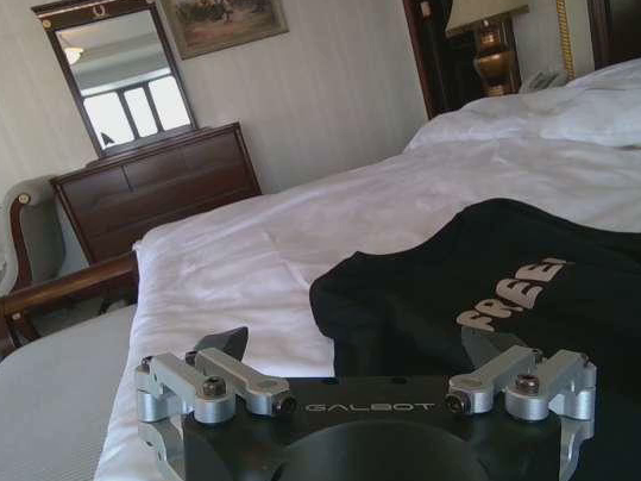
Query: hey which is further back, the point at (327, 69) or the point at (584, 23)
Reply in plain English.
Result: Given the point at (327, 69) and the point at (584, 23), the farther one from the lens is the point at (327, 69).
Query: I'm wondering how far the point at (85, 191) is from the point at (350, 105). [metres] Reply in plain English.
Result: As the crow flies, the point at (350, 105) to the point at (85, 191) is 1.99 m.
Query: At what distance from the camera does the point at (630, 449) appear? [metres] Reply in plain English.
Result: The z-distance from the camera to the point at (630, 449) is 0.28 m.
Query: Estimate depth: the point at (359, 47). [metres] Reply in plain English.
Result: The point at (359, 47) lies at roughly 3.57 m from the camera.
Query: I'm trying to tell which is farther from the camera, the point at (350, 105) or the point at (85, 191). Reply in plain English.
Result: Of the point at (350, 105) and the point at (85, 191), the camera is farther from the point at (350, 105).
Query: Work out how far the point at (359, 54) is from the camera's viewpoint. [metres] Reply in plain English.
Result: Along the camera's viewing axis, the point at (359, 54) is 3.58 m out.
